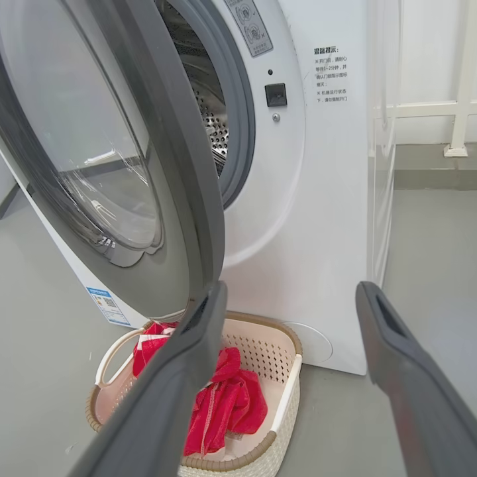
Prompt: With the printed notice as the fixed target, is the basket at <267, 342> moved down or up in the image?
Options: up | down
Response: up

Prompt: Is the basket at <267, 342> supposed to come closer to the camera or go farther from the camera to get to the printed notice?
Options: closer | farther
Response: closer

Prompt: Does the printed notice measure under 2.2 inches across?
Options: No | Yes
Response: Yes

